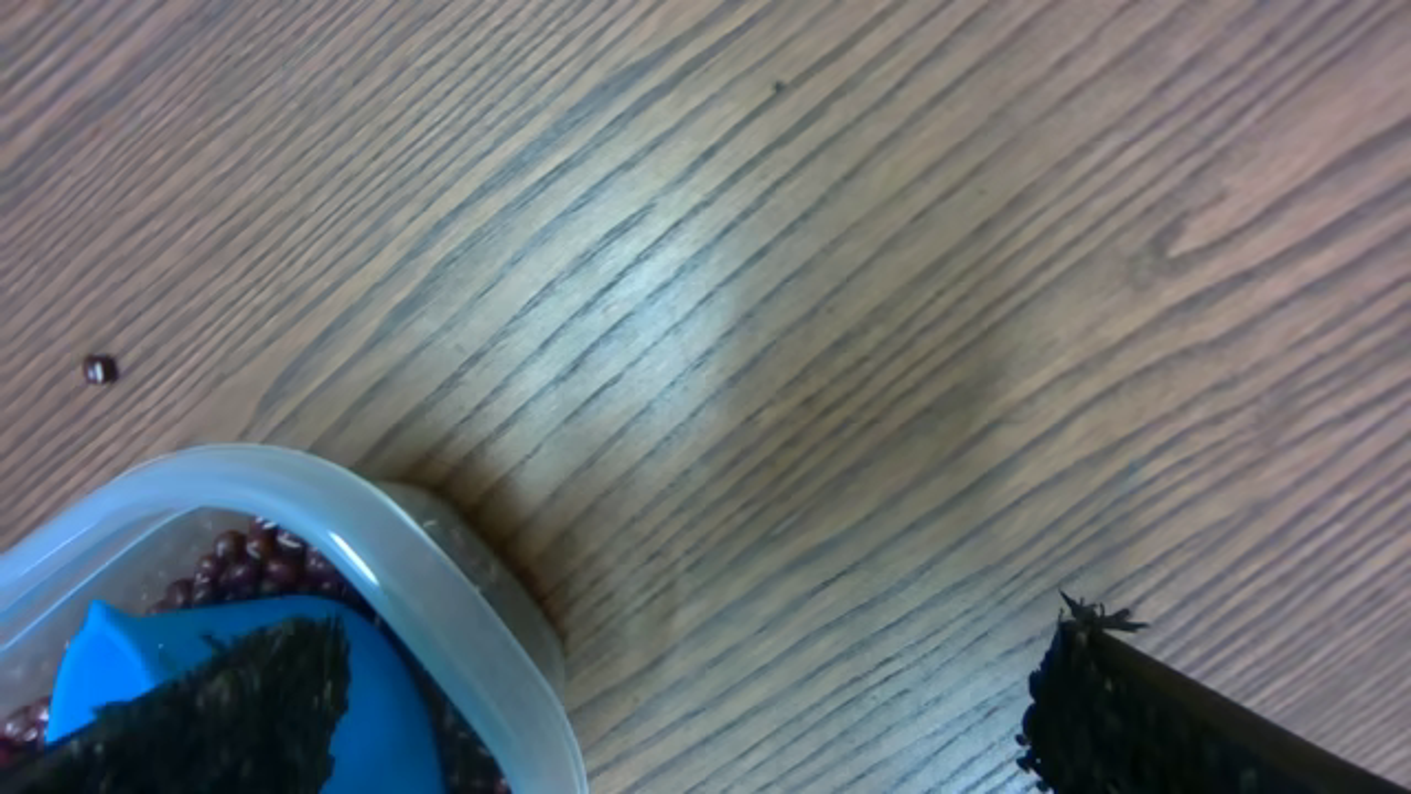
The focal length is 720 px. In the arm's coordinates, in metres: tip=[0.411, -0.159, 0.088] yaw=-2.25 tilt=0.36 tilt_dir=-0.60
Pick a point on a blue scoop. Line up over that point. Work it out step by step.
Blue scoop: pixel (128, 651)
Going straight down, the gripper lands at: (711, 501)
Error right in the picture ≈ -0.100 m
Error up in the picture ≈ -0.013 m
Picture right, in the arm's axes = (cos(yaw), sin(yaw)) = (cos(-2.25), sin(-2.25)) = (-0.628, -0.778)
Picture up, in the arm's axes = (-sin(yaw), cos(yaw)) = (0.778, -0.628)
Move = error right × picture right + error up × picture up = -0.100 × (-0.628, -0.778) + (-0.013) × (0.778, -0.628) = (0.053, 0.086) m
Goal = tip + move = (0.411, -0.159) + (0.053, 0.086) = (0.464, -0.073) m
Length of the move = √(0.053² + 0.086²) = 0.101 m
Already lined up (within 0.02 m)? 0.101 ≥ 0.02, so no
